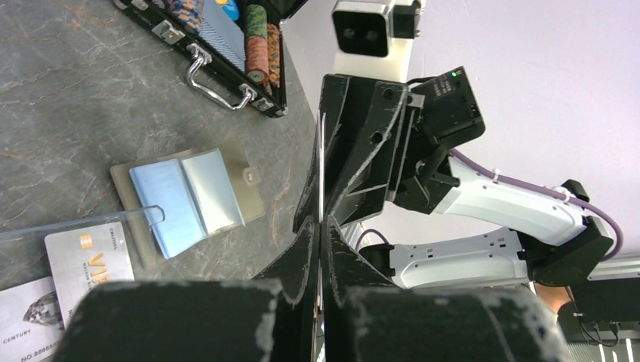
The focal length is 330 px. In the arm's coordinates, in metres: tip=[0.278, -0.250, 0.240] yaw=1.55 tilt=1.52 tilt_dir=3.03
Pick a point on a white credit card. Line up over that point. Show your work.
White credit card: at (90, 262)
Where the gripper would land: (66, 289)
Error right in the image ≈ 0.008 m
Error up in the image ≈ 0.023 m
Image right, in the arm's axes = (cos(yaw), sin(yaw)) = (cos(1.55), sin(1.55)) = (0.021, 1.000)
Image up, in the arm's axes = (-sin(yaw), cos(yaw)) = (-1.000, 0.021)
Move = error right × image right + error up × image up = 0.008 × (0.021, 1.000) + 0.023 × (-1.000, 0.021) = (-0.023, 0.008) m
Target = tip + move = (0.278, -0.250) + (-0.023, 0.008) = (0.255, -0.242) m
Distance to move = √((-0.023)² + 0.008²) = 0.024 m
Lined up before moving (within 0.02 m)? 0.024 ≥ 0.02, so no
